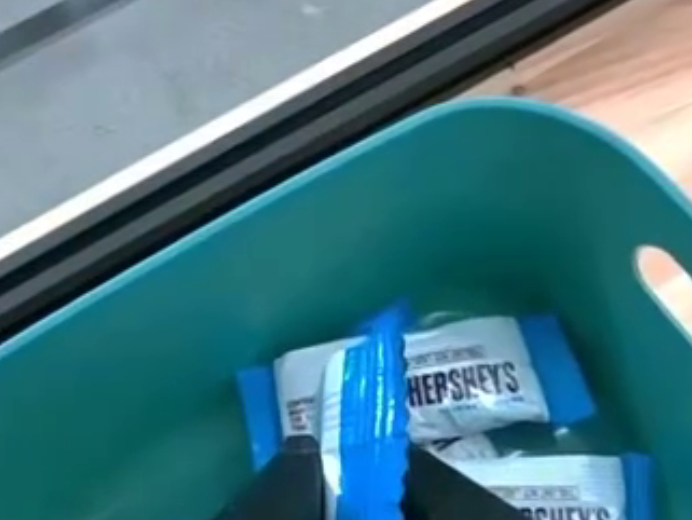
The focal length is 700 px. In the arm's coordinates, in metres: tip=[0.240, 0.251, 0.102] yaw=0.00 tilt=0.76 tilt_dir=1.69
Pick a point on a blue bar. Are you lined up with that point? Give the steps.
Blue bar: pixel (367, 456)
Going straight down, the gripper lands at: (351, 464)
Offset right in the picture ≈ 0.002 m
Offset up in the picture ≈ -0.004 m
Picture right, in the arm's axes = (cos(yaw), sin(yaw)) = (cos(0.00), sin(0.00)) = (1.000, 0.000)
Picture up, in the arm's axes = (-sin(yaw), cos(yaw)) = (0.000, 1.000)
Move = offset right × picture right + offset up × picture up = 0.002 × (1.000, 0.000) + (-0.004) × (0.000, 1.000) = (0.002, -0.004) m
Target = tip + move = (0.240, 0.251) + (0.002, -0.004) = (0.242, 0.247) m
Distance to move = √(0.002² + (-0.004)²) = 0.004 m
Lined up (within 0.02 m)? 0.004 < 0.02, so yes
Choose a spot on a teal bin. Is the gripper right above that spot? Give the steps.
Teal bin: pixel (132, 337)
Going straight down, the gripper lands at: (351, 464)
Offset right in the picture ≈ -0.053 m
Offset up in the picture ≈ 0.042 m
Picture right, in the arm's axes = (cos(yaw), sin(yaw)) = (cos(0.00), sin(0.00)) = (1.000, 0.000)
Picture up, in the arm's axes = (-sin(yaw), cos(yaw)) = (0.000, 1.000)
Move = offset right × picture right + offset up × picture up = -0.053 × (1.000, 0.000) + 0.042 × (0.000, 1.000) = (-0.053, 0.042) m
Target = tip + move = (0.240, 0.251) + (-0.053, 0.042) = (0.187, 0.293) m
Distance to move = √((-0.053)² + 0.042²) = 0.068 m
Lined up (within 0.02 m)? 0.068 ≥ 0.02, so no
